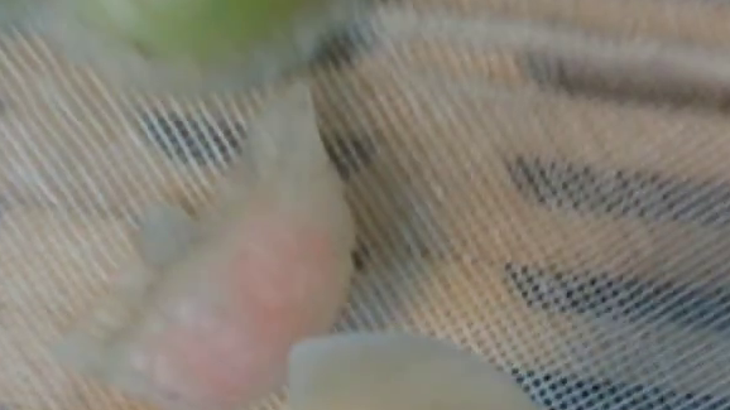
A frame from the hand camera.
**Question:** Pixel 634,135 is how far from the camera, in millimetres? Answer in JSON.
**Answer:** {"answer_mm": 149}

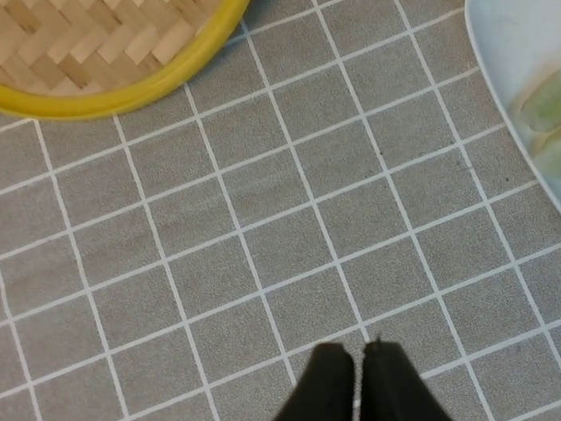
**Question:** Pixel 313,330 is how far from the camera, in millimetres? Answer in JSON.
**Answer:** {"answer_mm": 410}

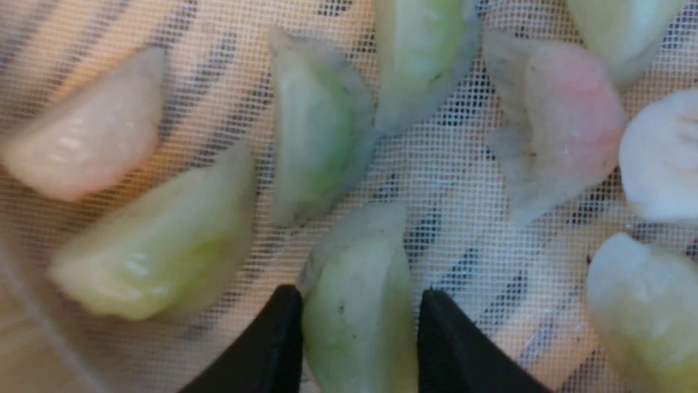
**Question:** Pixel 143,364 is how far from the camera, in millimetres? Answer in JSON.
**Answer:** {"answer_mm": 124}

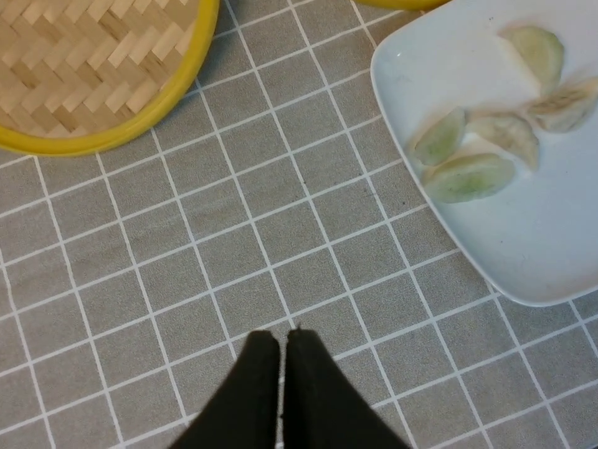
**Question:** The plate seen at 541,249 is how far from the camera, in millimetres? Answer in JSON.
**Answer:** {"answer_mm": 410}

